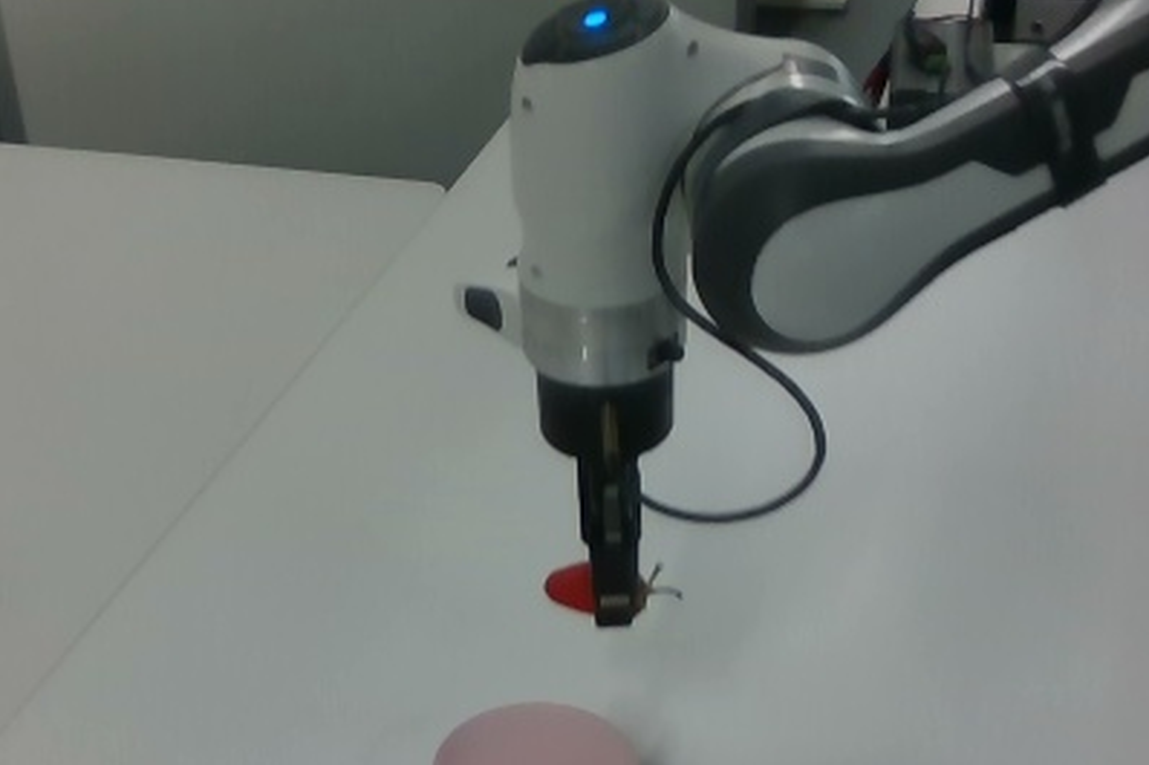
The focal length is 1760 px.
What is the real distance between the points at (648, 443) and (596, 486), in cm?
3.7
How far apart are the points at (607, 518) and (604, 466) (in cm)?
2.8
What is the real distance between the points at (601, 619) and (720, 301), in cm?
27.9
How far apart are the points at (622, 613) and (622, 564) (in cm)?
6.6
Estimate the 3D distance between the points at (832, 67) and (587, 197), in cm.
13.4
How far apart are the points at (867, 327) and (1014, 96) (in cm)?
11.4
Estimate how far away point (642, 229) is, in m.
0.849
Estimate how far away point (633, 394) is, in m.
0.916
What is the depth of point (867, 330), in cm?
79.8
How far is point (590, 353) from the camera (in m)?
0.890
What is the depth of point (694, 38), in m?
0.816
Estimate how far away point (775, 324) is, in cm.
78.2
